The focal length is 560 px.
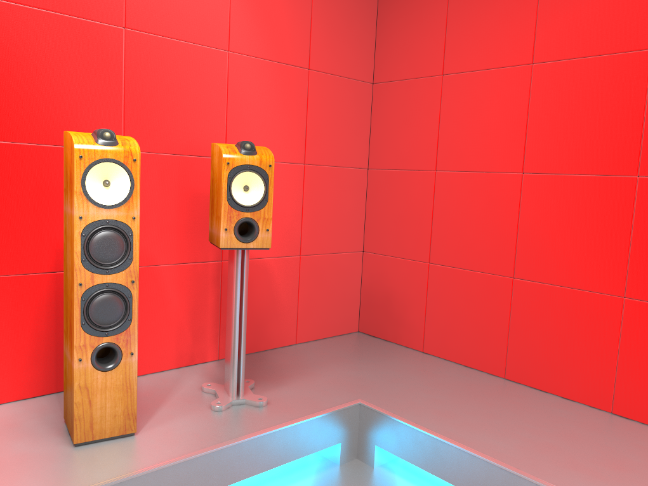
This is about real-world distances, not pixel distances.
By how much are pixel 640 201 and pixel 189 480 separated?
2.01 meters

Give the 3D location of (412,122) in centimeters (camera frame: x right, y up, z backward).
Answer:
(49, 67, -311)

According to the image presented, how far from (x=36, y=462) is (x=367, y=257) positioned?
2.10m

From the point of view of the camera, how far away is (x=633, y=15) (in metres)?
2.27

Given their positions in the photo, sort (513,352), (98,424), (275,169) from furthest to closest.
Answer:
(275,169) > (513,352) > (98,424)

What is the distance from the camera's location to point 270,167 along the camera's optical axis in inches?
85.7

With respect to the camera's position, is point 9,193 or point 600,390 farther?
point 600,390

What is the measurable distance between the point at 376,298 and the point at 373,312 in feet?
0.30

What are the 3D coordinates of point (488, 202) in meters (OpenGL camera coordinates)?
(0.81, 0.20, -2.78)

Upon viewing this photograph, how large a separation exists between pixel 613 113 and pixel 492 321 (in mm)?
1097

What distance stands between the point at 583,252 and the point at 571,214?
6.9 inches

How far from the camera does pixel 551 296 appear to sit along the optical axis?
8.40 ft

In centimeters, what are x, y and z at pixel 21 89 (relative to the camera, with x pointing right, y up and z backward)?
(-112, 57, -209)

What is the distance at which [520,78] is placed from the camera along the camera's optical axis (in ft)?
8.65

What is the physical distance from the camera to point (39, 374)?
2.25 meters

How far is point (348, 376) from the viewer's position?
2675 mm

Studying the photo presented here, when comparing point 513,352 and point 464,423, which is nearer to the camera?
point 464,423

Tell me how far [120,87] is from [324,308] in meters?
1.62

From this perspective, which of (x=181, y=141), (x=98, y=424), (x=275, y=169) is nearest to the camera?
(x=98, y=424)

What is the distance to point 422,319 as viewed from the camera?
3113 millimetres

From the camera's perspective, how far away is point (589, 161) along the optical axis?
95.1 inches

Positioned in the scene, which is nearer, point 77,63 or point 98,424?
point 98,424

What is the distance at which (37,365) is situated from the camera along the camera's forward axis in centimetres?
224
